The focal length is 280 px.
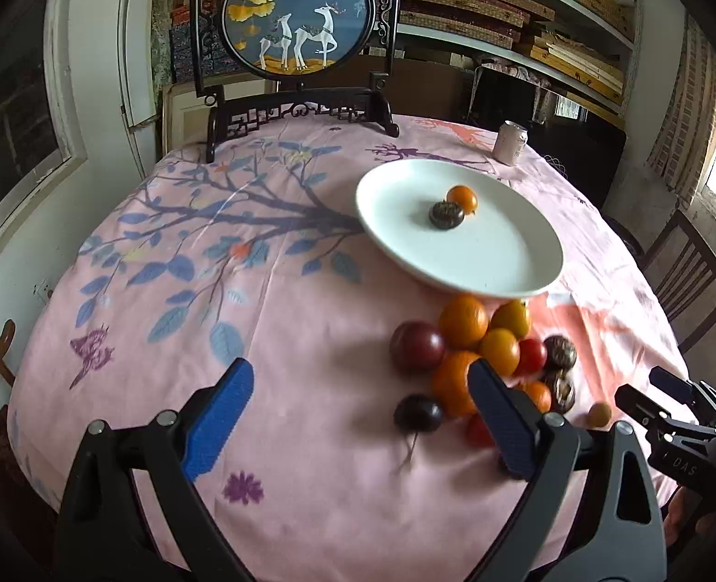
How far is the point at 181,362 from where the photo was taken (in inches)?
7.41

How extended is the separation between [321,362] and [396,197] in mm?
230

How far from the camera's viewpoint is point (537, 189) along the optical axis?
1.393 feet

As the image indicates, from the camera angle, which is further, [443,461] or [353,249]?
[353,249]

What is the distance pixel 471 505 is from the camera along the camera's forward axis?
136 millimetres

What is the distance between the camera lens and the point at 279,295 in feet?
0.792

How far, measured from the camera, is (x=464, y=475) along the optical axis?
152mm

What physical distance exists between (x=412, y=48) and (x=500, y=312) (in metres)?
1.423

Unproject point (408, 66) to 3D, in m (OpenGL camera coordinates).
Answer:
(0.215, 0.959, -0.924)

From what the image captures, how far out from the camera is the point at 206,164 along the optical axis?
421mm

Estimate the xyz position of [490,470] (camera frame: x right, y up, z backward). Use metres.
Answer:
(0.092, -0.126, -0.153)

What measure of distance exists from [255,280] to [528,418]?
9.33 inches

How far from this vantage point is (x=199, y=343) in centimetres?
20.2

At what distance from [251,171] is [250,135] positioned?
16.5cm

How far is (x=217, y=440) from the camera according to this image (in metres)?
0.075

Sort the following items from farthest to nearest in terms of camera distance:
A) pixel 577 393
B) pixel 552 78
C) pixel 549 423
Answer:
pixel 552 78
pixel 577 393
pixel 549 423

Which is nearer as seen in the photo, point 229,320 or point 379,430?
point 379,430
